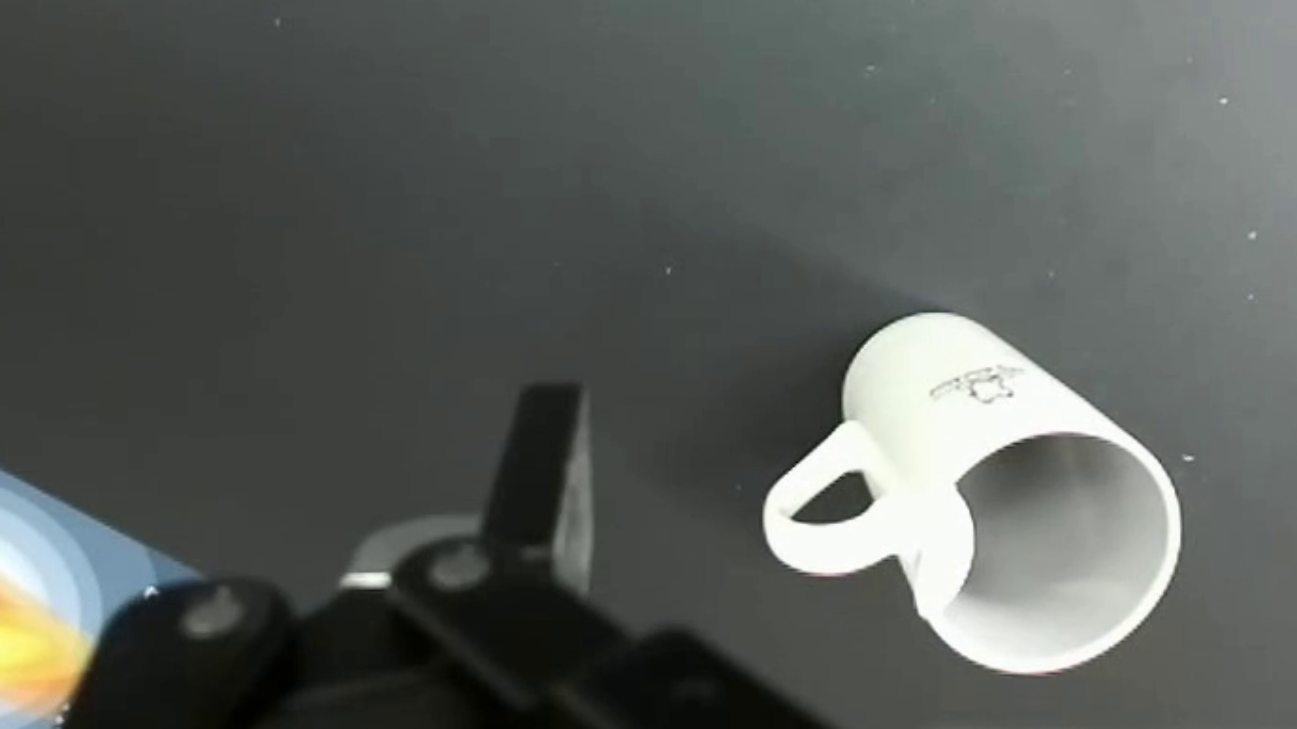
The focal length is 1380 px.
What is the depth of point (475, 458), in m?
0.522
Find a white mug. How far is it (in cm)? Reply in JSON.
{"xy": [940, 550], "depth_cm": 41.5}
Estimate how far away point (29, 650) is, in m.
0.768
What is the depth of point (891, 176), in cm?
51.2
